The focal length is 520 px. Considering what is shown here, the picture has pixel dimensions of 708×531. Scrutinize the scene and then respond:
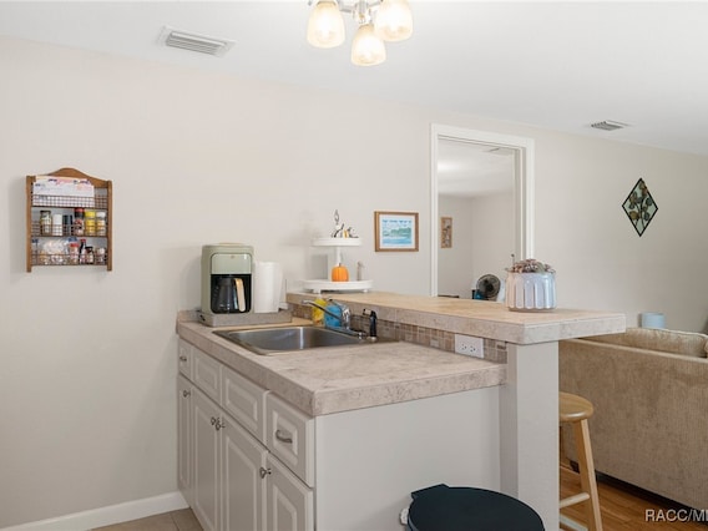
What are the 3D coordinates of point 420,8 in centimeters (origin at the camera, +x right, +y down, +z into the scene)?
(29, -111, 225)

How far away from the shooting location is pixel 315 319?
263 cm

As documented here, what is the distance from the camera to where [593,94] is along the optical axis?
346cm

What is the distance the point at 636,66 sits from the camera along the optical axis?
2.98 m

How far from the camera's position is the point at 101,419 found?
2.64 metres

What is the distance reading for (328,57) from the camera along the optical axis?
281 cm

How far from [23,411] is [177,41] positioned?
6.40 ft

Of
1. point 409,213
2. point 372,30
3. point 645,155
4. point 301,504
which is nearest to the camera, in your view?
point 301,504

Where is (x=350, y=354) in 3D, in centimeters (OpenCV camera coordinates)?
(-1, 32, 185)

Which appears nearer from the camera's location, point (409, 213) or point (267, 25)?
point (267, 25)

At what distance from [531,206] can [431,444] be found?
307 cm

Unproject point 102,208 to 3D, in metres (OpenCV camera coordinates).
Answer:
(-1.28, -0.29, 2.61)

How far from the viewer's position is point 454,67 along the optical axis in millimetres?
2953

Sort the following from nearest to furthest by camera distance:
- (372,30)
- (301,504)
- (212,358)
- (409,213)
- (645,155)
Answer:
(301,504) → (372,30) → (212,358) → (409,213) → (645,155)

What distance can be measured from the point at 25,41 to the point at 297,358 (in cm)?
210

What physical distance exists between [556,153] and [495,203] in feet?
12.5

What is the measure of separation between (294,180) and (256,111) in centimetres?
46

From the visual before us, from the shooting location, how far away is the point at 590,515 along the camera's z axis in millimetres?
2207

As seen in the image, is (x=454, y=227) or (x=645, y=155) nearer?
(x=645, y=155)

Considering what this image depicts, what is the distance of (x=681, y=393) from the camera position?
8.40 feet

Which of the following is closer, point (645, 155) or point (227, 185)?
point (227, 185)

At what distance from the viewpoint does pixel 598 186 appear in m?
4.64

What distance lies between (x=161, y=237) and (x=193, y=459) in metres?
1.15
